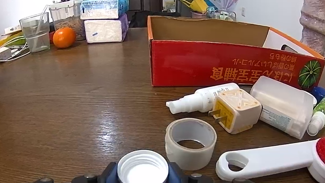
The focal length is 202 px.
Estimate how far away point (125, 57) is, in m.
0.400
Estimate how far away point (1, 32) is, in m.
2.510
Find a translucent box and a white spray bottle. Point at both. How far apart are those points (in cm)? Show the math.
Translucent box: pixel (282, 106), depth ≈ 19.2 cm
White spray bottle: pixel (193, 98), depth ≈ 22.4 cm
Offset across the image ≈ 10.3 cm
Depth offset = 22.4 - 19.2 = 3.2 cm
Total distance = √(offset across the image² + depth offset²) = √(10.3² + 3.2²) = 10.8 cm
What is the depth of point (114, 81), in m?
0.315
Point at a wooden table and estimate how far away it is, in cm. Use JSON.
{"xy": [63, 105], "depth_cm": 26.5}
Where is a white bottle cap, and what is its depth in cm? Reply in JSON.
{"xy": [143, 172], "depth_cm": 15.1}
